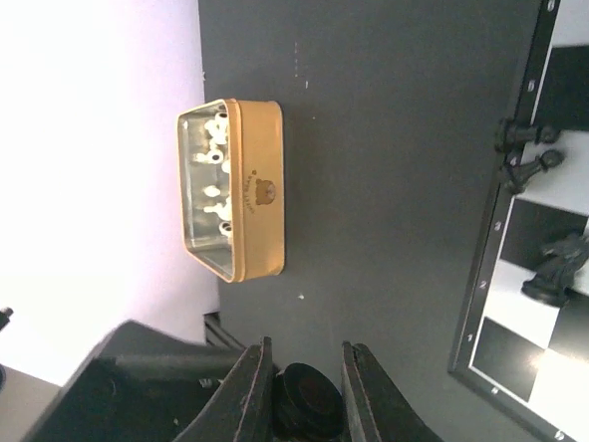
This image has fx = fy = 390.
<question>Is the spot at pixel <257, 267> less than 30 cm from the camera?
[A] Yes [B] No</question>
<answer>B</answer>
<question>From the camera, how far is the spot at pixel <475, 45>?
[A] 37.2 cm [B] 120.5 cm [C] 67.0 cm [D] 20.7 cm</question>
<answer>D</answer>
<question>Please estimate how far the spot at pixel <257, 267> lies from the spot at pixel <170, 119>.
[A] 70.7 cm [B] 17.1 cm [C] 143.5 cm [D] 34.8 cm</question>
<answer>D</answer>
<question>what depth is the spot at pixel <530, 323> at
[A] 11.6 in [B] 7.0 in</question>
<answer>B</answer>
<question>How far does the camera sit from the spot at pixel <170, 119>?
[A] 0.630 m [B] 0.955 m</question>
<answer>A</answer>
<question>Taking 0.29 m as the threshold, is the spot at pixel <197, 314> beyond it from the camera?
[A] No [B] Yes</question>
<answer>B</answer>
